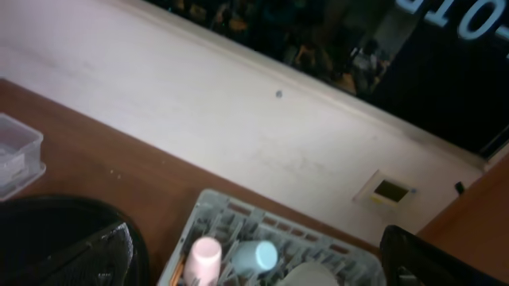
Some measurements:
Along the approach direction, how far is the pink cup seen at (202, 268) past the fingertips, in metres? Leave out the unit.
0.267
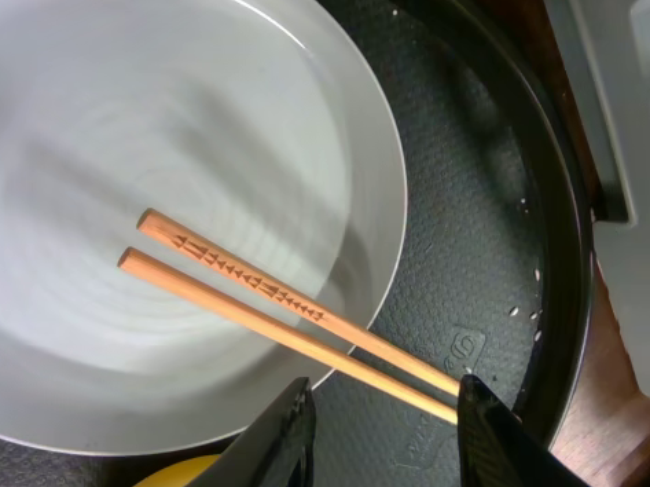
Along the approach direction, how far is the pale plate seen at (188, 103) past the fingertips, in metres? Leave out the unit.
0.104
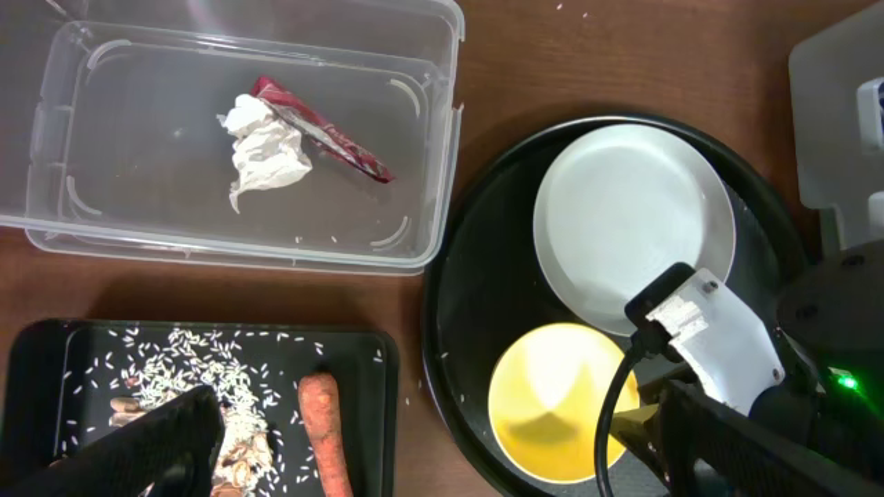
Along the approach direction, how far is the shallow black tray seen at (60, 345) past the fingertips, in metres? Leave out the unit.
0.200
